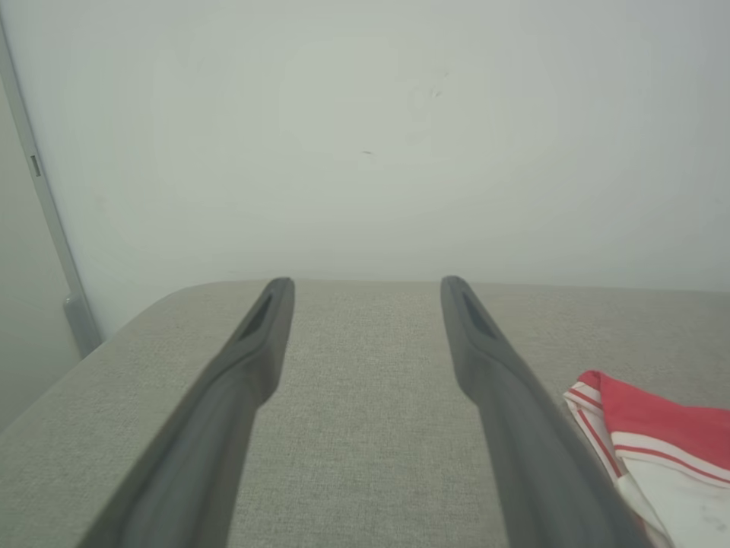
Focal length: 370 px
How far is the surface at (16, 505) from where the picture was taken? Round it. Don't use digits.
Twenty-five centimetres.
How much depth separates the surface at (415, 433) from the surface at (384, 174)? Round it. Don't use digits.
Thirty-five centimetres.
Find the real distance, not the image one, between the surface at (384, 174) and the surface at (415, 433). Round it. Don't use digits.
Forty-five centimetres.
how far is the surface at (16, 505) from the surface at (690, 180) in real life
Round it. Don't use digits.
Ninety centimetres.
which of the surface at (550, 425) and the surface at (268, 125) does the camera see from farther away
The surface at (268, 125).
